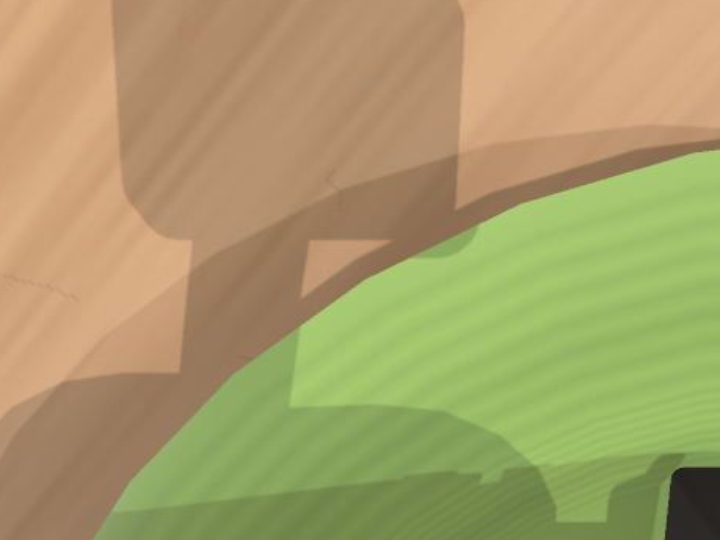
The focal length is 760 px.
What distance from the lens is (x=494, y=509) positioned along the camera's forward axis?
0.105 meters

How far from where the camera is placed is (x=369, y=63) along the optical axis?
94 mm

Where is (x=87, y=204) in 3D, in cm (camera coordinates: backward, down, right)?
(-10.0, -0.9, -3.6)

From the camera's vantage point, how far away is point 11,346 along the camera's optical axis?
106 millimetres

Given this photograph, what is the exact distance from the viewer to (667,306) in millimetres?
90

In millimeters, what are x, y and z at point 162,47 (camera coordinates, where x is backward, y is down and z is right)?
(-94, -28, -25)

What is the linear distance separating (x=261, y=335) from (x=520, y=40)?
52mm

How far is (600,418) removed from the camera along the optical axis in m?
0.097

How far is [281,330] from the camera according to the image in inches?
4.13

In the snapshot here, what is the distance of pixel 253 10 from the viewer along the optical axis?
0.303 ft

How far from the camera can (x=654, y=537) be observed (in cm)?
11.0

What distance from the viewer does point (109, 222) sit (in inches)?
3.96

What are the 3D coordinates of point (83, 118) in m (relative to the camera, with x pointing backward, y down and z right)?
(-0.097, -0.019, -0.035)
